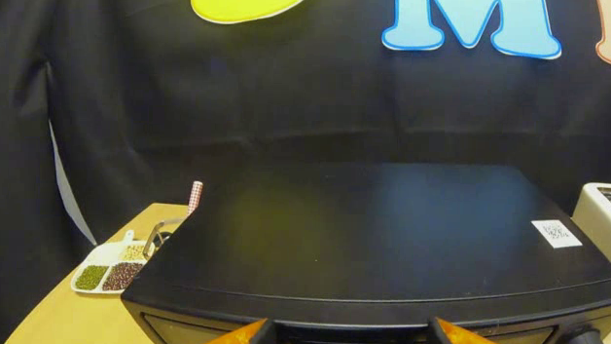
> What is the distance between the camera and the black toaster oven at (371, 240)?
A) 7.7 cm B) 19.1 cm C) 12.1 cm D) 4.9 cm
B
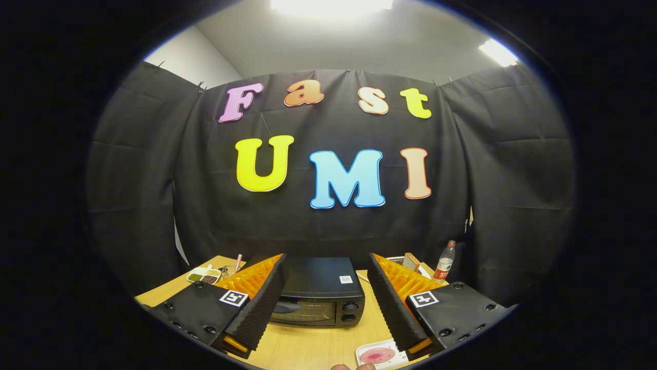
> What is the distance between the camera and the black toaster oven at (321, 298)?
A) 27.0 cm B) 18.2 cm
A
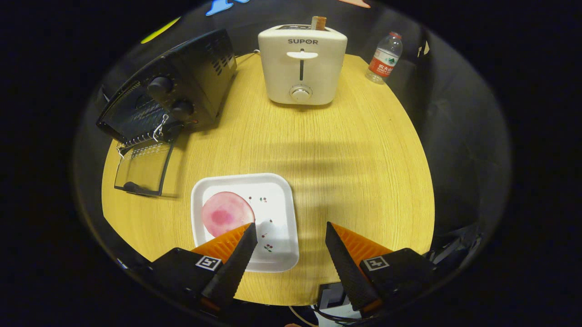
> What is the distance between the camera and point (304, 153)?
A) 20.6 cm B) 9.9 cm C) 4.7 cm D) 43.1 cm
A
